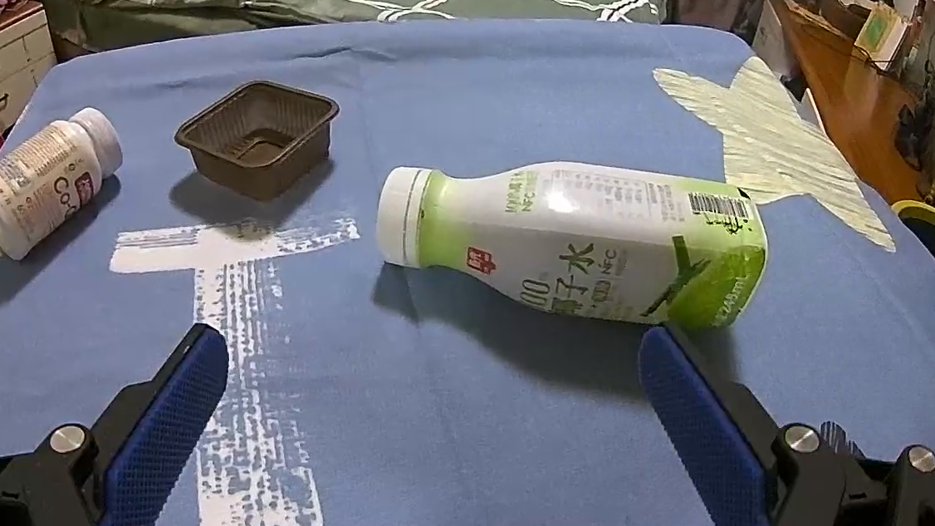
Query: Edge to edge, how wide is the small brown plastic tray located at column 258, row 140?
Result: 7.3 centimeters wide.
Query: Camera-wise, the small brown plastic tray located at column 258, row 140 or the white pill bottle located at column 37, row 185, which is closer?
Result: The white pill bottle is nearer the lens.
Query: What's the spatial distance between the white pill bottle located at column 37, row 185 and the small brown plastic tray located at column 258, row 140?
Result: Roughly 12.8 centimeters.
